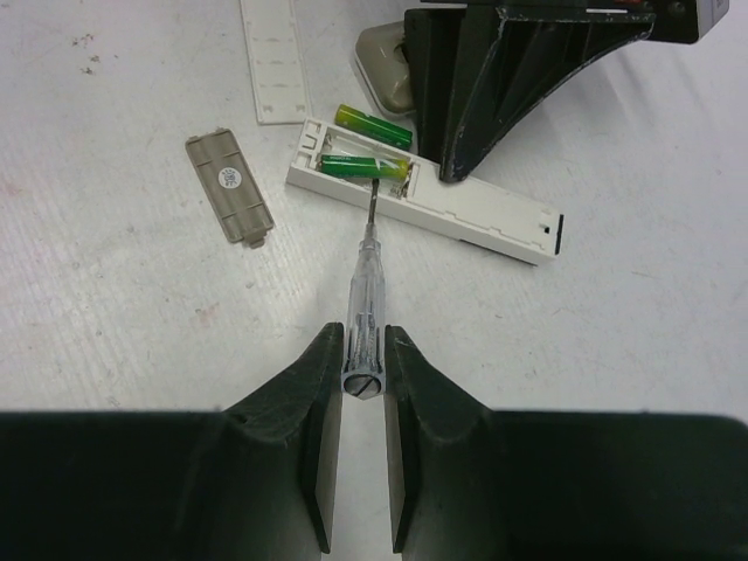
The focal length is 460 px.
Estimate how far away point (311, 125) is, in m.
0.236
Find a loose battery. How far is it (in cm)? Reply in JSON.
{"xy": [375, 125], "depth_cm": 24.8}
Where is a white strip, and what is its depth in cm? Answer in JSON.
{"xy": [275, 60], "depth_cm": 24.7}
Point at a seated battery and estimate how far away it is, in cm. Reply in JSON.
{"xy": [365, 166], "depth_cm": 22.8}
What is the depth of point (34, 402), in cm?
18.9
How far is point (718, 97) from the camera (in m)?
0.339
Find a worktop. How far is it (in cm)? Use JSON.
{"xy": [140, 327], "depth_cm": 20.6}
